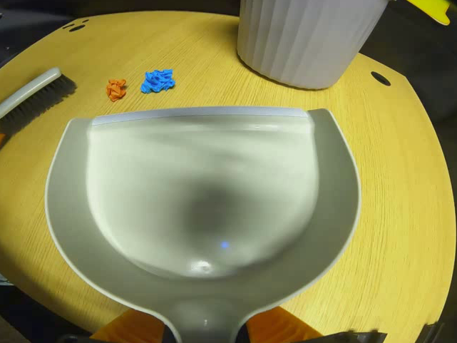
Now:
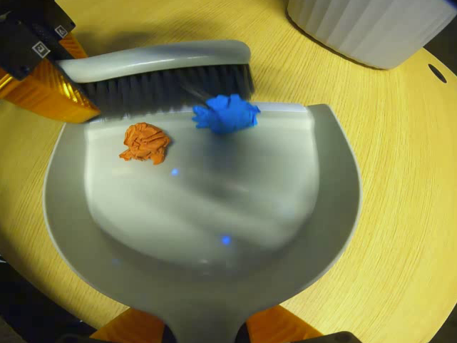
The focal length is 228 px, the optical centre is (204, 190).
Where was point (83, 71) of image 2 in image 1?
moved
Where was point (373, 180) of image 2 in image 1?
hidden
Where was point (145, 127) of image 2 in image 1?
hidden
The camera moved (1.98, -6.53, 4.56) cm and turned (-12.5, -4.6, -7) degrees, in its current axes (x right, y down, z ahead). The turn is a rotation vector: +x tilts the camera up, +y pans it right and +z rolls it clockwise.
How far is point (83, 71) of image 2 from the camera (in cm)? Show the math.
Match in image 1: it moved, so can't triangulate
Depth by eye: about 11.6 cm
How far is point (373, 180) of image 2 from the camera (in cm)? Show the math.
Match in image 1: hidden, so can't triangulate
Depth by eye: about 16.9 cm
